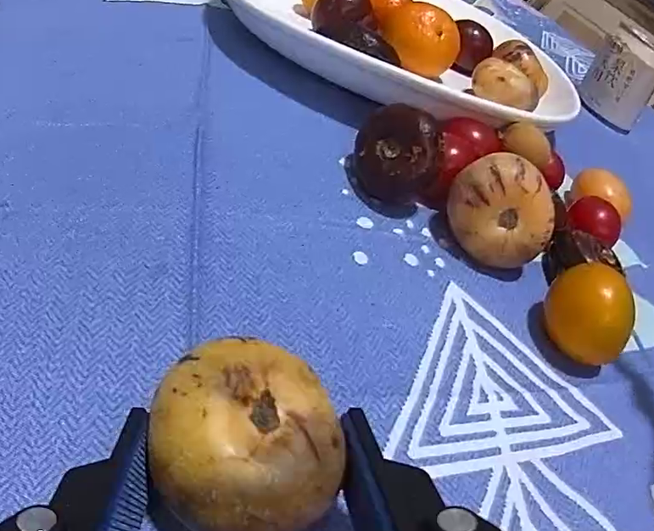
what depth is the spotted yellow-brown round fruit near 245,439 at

94 mm

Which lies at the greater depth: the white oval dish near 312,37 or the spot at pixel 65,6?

the spot at pixel 65,6

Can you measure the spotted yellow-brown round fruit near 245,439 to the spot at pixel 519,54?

313 mm

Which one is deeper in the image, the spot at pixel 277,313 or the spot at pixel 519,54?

the spot at pixel 519,54

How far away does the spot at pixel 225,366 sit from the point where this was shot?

103 mm

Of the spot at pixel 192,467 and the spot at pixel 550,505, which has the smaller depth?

the spot at pixel 192,467

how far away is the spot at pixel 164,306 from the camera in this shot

152 mm

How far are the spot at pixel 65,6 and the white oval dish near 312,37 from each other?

183 mm

